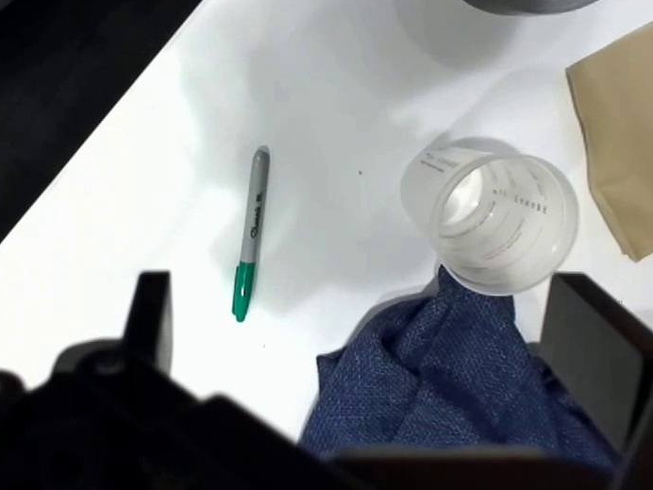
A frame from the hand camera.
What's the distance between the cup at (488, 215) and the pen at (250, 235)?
Looks like 7.0in.
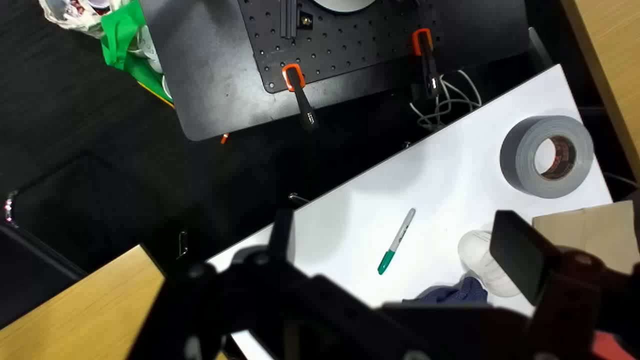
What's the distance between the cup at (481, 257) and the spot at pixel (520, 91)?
Looks like 11.8in.
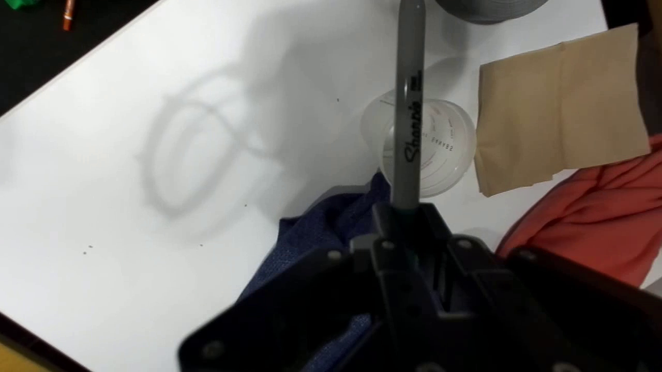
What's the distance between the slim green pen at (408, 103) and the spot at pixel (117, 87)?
Looks like 12.7in.
